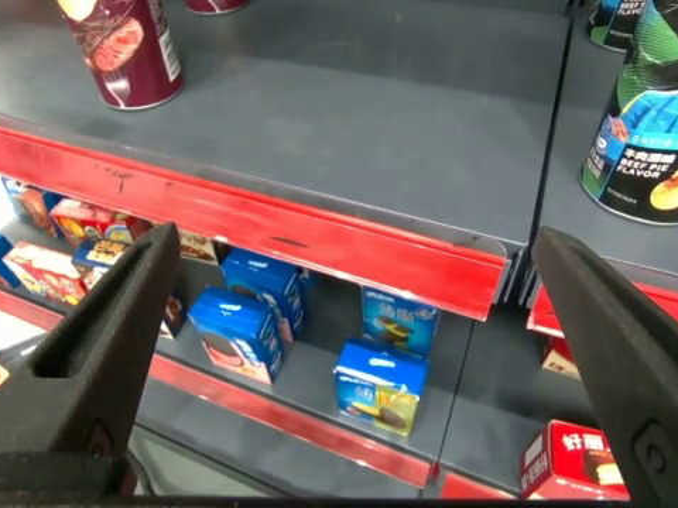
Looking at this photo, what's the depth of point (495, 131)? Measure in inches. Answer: About 12.1 inches from the camera.
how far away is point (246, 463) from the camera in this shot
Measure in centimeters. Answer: Looks like 66.4 centimeters.
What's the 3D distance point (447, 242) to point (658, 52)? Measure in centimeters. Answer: Approximately 12.6 centimeters.
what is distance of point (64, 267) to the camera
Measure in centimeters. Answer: It's about 66.3 centimeters away.
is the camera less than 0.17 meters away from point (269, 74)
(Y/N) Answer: N.
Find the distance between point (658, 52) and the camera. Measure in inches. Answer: 7.8 inches or so.
